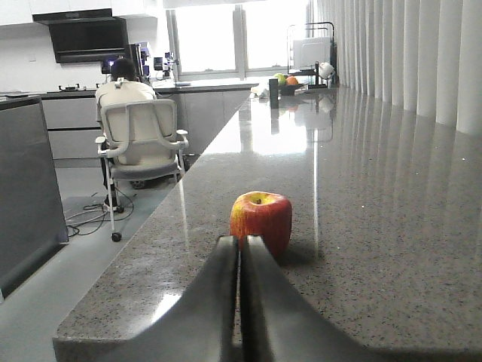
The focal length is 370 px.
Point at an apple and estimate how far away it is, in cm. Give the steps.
Position in the image: (260, 222)
Opposite edges: (233, 203), (291, 233)
Apparent span = √((291 - 233)² + (233 - 203)²) = 65 px
Real span ≈ 6.7 cm
Depth = focal length · real span / apparent span = 370 · 6.7 / 65 = 38.1 cm
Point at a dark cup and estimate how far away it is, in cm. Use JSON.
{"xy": [273, 93], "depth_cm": 172.4}
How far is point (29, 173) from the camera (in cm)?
207.1
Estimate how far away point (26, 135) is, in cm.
204.9
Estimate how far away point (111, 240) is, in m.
2.416
